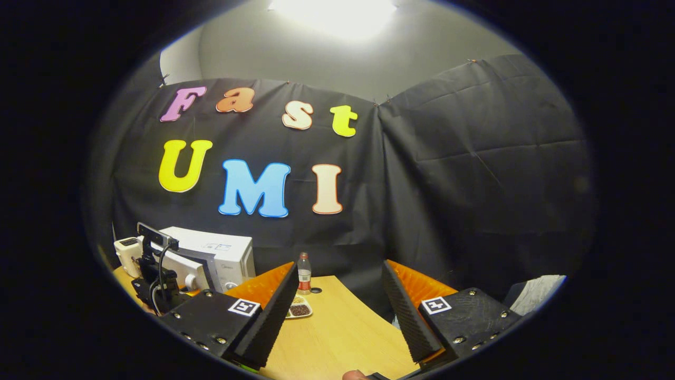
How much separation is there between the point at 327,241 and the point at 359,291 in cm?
41.0

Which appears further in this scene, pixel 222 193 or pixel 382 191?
pixel 382 191

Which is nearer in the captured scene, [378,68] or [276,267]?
[276,267]

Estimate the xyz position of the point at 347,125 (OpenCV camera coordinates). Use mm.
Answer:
(52, -495, 999)

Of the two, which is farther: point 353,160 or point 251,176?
point 353,160

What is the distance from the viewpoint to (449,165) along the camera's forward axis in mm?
639

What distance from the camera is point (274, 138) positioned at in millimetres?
801

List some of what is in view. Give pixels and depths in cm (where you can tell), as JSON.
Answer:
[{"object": "microwave", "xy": [227, 253], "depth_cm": 40.2}, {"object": "bottle", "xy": [304, 273], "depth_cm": 57.4}, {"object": "table", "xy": [337, 332]}, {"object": "tray", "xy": [299, 309], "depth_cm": 42.3}]

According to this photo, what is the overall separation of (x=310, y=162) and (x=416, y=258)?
0.80 m

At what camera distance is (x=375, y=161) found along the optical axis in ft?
3.29

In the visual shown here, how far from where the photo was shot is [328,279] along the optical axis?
0.71 meters

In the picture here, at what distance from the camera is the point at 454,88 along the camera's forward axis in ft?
1.75

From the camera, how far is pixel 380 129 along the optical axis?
1.05m

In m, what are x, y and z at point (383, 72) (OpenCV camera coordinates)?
(0.489, -1.530, 1.370)

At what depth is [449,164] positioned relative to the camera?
25.02 inches

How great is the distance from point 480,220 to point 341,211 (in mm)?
691

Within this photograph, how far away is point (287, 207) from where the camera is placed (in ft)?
2.60

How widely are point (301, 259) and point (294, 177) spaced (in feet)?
1.49
